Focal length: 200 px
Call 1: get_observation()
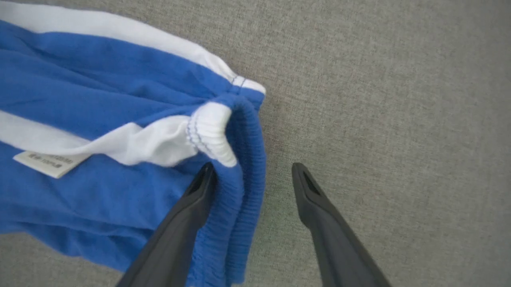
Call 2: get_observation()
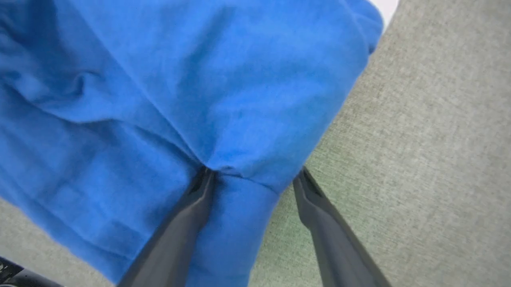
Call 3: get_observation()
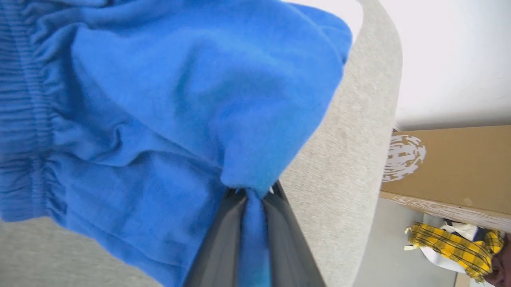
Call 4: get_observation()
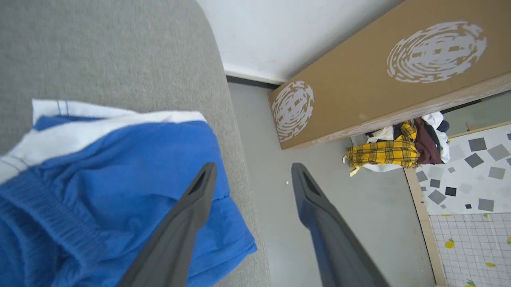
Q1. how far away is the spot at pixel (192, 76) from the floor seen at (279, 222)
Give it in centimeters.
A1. 60.6

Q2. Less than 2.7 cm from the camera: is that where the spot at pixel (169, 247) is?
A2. No.

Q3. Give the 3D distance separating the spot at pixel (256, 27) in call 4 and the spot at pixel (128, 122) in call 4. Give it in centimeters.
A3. 43.3

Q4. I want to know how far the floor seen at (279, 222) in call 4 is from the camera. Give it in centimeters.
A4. 69.4

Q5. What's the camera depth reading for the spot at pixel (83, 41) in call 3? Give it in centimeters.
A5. 10.2

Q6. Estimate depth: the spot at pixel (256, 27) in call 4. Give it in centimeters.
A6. 49.0

